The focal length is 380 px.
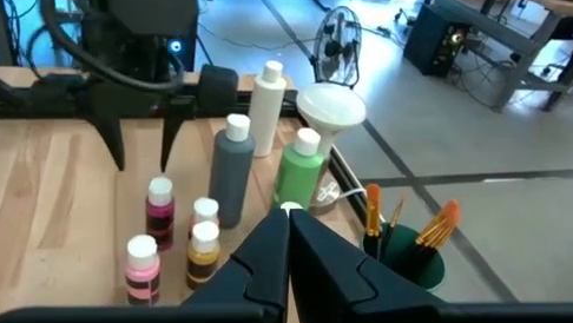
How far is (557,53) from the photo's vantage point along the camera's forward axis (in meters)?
3.504

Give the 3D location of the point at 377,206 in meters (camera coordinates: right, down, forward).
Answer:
(0.090, 0.045, 0.390)

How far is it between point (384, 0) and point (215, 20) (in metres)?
2.661

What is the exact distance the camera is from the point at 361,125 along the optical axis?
2513 mm

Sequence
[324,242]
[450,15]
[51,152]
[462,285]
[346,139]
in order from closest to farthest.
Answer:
[324,242]
[51,152]
[462,285]
[346,139]
[450,15]

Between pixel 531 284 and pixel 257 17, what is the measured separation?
3137 mm

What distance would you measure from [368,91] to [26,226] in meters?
2.729

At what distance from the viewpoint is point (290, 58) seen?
3107 mm

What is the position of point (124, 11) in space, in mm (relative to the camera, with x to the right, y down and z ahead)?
(-107, -100, 247)

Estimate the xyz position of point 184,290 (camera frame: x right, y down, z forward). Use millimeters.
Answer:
(-118, 149, 435)

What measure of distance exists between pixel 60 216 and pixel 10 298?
12.1cm

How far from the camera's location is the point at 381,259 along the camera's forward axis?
0.421m

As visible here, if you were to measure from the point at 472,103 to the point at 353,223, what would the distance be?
296.0 centimetres

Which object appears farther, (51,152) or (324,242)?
(51,152)

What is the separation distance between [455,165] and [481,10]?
177.3cm

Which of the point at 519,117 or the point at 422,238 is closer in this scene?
the point at 422,238

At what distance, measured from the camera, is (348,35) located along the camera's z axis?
8.486ft

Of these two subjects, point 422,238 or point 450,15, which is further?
point 450,15

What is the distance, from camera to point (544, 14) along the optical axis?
302.7 centimetres

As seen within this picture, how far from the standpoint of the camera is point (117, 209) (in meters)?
0.506

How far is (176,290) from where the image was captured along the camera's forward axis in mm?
432

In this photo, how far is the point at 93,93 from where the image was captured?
1.014 feet

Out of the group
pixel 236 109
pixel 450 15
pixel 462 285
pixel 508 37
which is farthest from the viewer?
pixel 450 15
